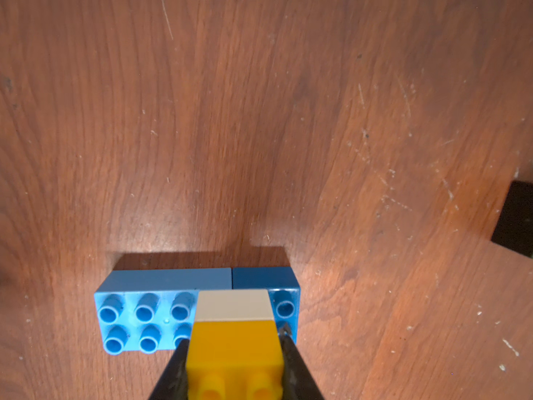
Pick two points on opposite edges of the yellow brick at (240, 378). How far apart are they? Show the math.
Physical size ≈ 2.8 cm
Opposite edges: (188, 378), (281, 378)
Apparent size = 281 - 188 = 93 px
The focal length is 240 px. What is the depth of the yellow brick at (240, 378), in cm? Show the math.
Distance from the camera = focal length * physical size / apparent size = 240 * 2.8 / 93 = 7.2 cm
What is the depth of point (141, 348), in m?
0.107
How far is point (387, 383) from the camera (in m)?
0.152
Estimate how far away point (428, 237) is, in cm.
12.4
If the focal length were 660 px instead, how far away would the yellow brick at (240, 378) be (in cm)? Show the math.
Distance from the camera = focal length * physical size / apparent size = 660 * 2.8 / 93 = 19.9 cm
